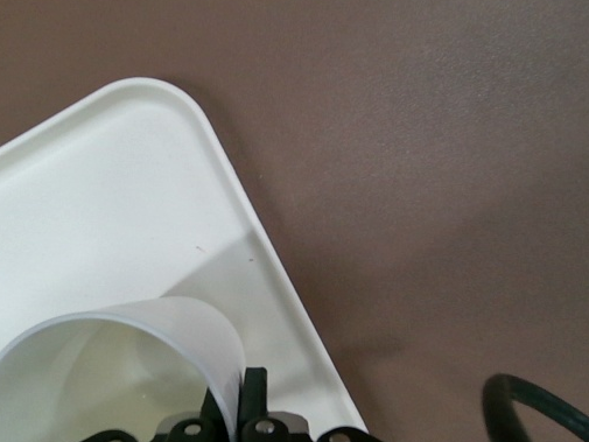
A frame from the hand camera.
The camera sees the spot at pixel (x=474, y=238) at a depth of 19.7 cm.
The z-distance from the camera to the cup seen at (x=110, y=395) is 17.9 cm.
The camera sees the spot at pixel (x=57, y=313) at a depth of 20.1 cm.
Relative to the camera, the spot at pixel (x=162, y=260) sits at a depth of 19.9 cm.
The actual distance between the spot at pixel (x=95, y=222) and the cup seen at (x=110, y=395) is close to 7.6 cm.
